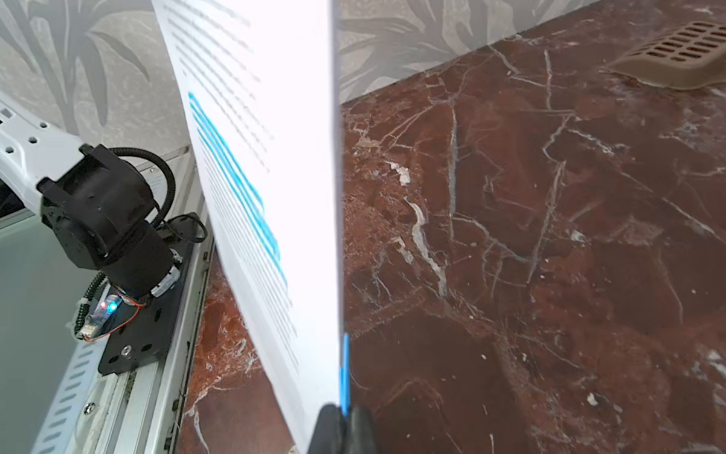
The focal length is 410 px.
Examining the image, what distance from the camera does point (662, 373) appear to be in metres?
0.259

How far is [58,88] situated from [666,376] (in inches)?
32.06

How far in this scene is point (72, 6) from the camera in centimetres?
55.3

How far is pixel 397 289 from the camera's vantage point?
35.6cm

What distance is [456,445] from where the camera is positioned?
265mm

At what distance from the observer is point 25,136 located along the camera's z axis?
0.337 metres

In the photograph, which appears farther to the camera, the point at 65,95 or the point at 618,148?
the point at 65,95

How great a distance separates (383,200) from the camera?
44.1cm

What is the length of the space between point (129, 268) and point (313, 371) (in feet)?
1.168

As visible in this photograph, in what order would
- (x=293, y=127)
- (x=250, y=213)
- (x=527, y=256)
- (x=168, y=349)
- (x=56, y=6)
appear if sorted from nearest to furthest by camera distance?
(x=293, y=127), (x=250, y=213), (x=527, y=256), (x=168, y=349), (x=56, y=6)

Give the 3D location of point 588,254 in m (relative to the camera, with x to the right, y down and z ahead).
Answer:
(0.171, 0.018, 0.324)

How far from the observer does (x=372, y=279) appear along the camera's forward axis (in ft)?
1.221

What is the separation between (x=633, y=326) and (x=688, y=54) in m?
0.300

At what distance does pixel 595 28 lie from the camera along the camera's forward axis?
0.547 metres

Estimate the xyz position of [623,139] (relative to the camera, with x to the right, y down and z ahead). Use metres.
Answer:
(0.244, -0.078, 0.394)

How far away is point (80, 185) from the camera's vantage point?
0.354 m

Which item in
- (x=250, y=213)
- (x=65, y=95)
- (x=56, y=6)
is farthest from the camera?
(x=65, y=95)

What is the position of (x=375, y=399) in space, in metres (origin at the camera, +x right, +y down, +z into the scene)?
(0.007, 0.111, 0.299)

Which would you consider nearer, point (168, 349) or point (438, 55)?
point (168, 349)

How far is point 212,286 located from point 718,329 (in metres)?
0.412

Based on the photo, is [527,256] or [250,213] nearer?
[250,213]

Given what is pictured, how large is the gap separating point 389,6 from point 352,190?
0.326 m
